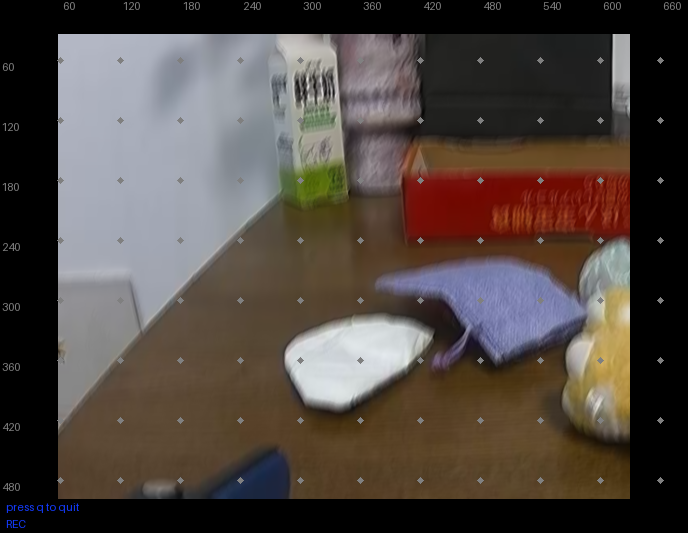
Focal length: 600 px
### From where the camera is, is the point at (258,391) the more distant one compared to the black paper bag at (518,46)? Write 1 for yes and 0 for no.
0

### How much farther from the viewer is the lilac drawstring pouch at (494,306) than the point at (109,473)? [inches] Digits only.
2.7

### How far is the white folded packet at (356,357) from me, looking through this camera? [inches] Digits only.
14.9

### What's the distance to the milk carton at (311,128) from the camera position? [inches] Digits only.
31.0

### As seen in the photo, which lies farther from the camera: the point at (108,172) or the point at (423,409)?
point at (108,172)

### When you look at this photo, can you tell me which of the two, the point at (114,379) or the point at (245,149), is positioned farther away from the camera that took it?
point at (245,149)

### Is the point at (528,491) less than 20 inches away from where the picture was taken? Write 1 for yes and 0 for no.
1

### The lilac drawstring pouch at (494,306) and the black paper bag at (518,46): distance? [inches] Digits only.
20.0

